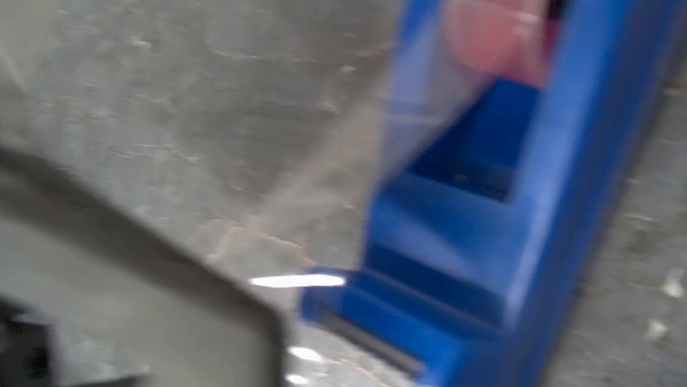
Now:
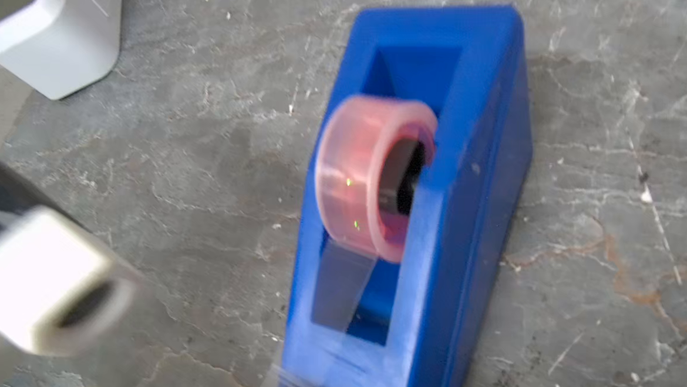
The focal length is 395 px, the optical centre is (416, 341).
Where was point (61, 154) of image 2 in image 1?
[112, 14]
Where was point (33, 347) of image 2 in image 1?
moved
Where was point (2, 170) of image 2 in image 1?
moved
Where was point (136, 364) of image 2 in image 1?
[202, 239]
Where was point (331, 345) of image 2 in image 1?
moved
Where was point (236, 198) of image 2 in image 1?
[299, 40]
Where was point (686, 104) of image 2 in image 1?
out of view
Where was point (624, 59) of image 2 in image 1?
out of view
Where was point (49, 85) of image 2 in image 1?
out of view
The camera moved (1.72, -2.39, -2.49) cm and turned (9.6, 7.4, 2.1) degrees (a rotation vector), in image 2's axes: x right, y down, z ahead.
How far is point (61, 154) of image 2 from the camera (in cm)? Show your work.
Same point in image 1: (112, 14)
Lens distortion: small, but non-square pixels can throw off triangulation
Depth by eye ≈ 29.5 cm
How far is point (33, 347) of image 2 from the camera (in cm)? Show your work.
Same point in image 1: it moved, so can't triangulate
Depth by eye ≈ 9.7 cm
